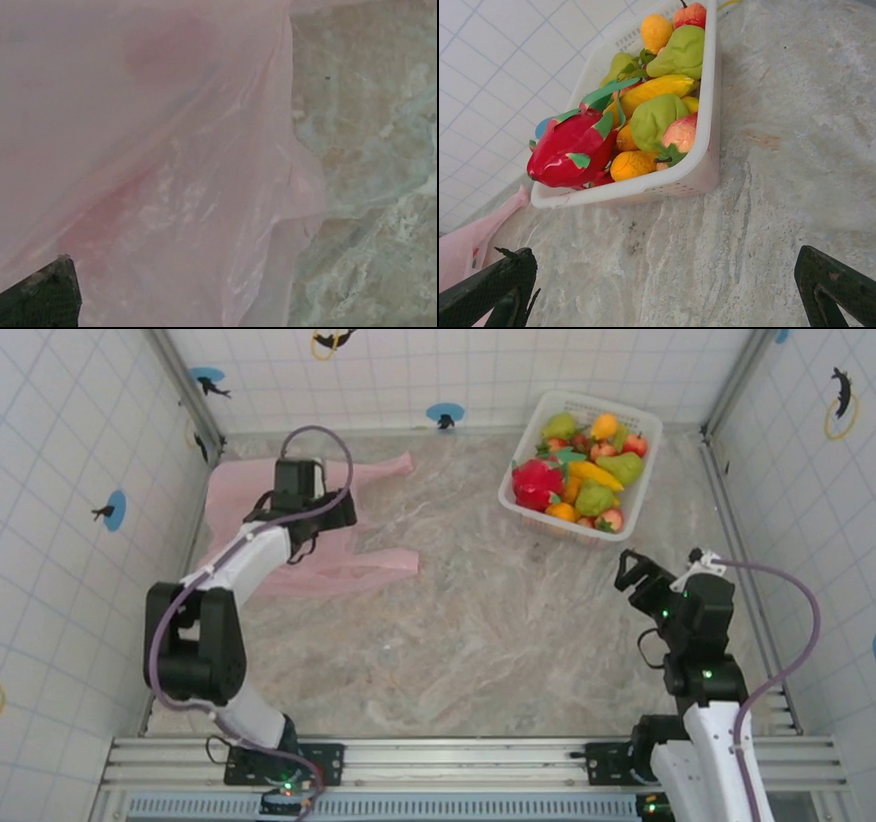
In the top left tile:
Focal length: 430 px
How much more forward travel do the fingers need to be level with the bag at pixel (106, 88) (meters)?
The approach-axis offset between the TCP and the bag at pixel (106, 88) is 0.145 meters.

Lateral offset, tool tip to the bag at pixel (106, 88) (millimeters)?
The horizontal offset in the image from the tool tip to the bag at pixel (106, 88) is 83 millimeters to the left.

